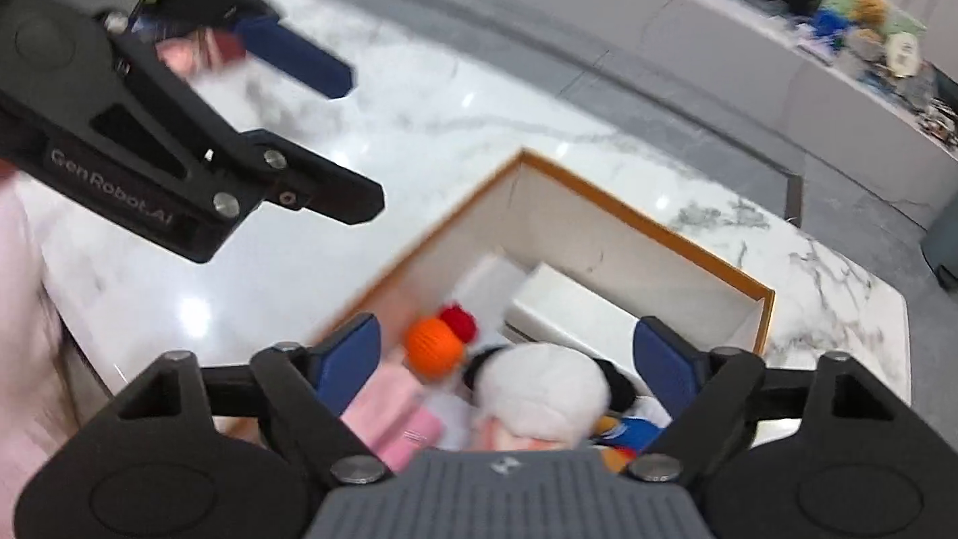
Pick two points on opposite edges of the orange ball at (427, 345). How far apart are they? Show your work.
Physical span: about 4.1 cm
Edge pixels: (411, 326), (450, 372)
Span in the image = sqrt((450 - 411)^2 + (372 - 326)^2) = 60 px
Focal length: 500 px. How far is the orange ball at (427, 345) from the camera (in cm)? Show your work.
Distance from the camera = focal length * physical span / span in the image = 500 * 4.1 / 60 = 34.2 cm
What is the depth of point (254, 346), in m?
0.314
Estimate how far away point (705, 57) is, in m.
1.511
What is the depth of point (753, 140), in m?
1.490
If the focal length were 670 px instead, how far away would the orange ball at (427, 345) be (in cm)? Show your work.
Distance from the camera = focal length * physical span / span in the image = 670 * 4.1 / 60 = 45.8 cm
